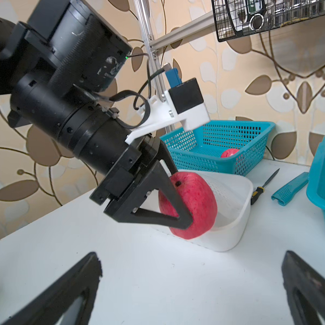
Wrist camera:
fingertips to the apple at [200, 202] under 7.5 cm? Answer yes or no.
No
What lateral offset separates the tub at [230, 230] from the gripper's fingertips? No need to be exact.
About 7 cm to the right.
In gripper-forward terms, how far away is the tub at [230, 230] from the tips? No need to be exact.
Approx. 16 cm.
